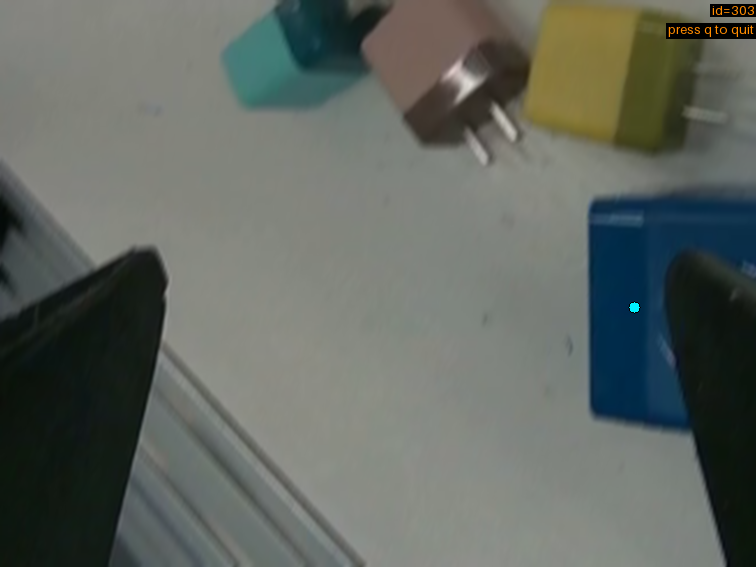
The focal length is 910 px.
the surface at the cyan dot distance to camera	9 in
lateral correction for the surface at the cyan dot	2 in right
